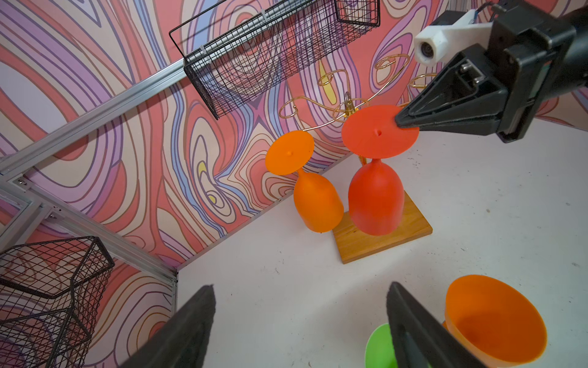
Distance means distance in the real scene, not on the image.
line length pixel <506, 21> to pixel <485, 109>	6 centimeters
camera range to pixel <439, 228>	47 centimeters
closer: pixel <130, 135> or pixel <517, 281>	pixel <517, 281>
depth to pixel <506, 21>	16 centimeters
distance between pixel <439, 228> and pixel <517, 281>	14 centimeters
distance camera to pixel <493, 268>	39 centimeters
